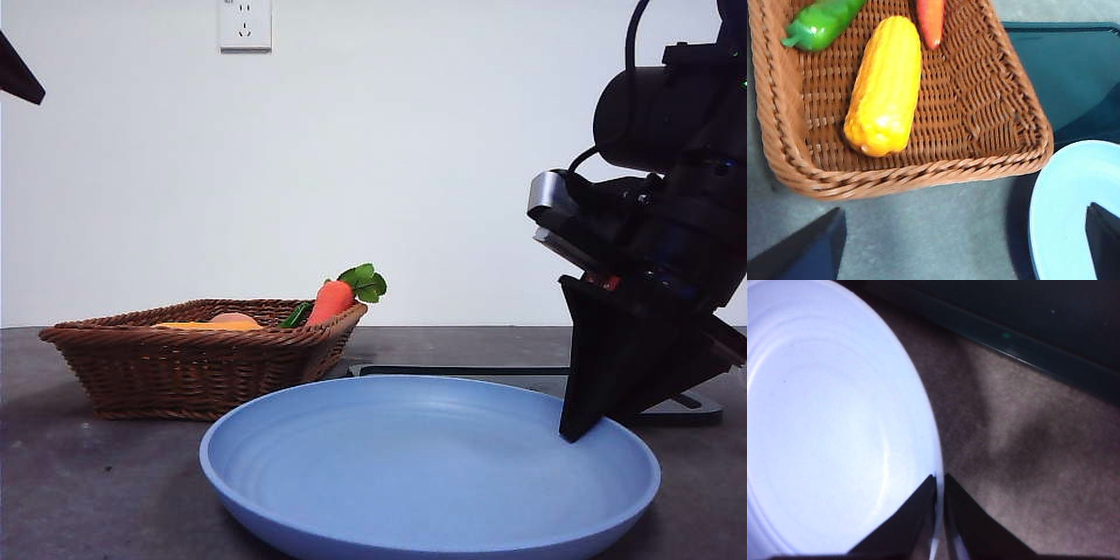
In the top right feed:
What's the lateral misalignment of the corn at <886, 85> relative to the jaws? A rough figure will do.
Left by 6 centimeters.

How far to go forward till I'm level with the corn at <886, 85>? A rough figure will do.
Approximately 18 centimeters.

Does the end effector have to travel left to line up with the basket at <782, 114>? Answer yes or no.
Yes.

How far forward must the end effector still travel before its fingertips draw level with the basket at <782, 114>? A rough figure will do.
Approximately 13 centimeters.

